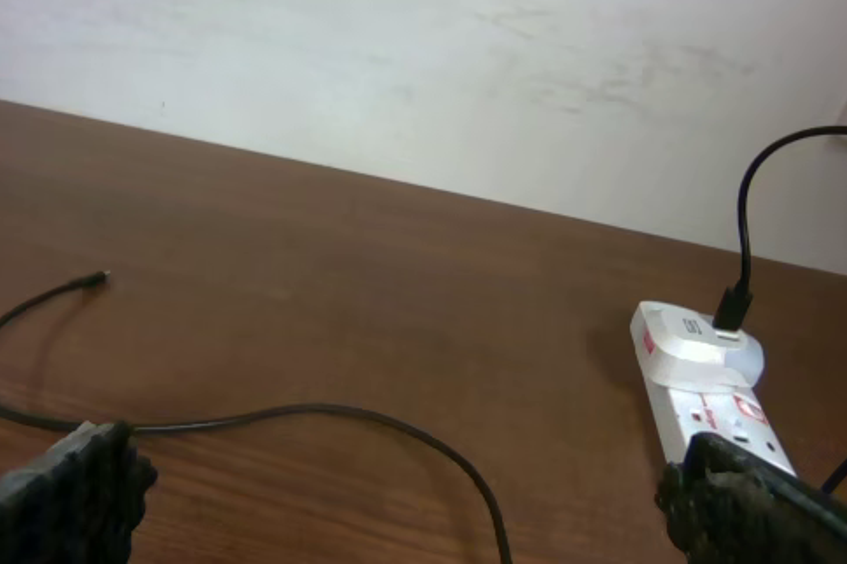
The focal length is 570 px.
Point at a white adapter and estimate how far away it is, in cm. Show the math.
Pixel: (700, 361)
Opposite edges: (651, 405), (757, 377)
Apparent size = sqrt((757 - 651)**2 + (405 - 377)**2) = 110 px
Physical size ~ 6.5 cm
Distance from the camera = focal length * physical size / apparent size = 570 * 6.5 / 110 = 33.7 cm
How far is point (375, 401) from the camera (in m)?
0.339
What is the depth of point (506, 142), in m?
0.599
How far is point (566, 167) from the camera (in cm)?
60.1
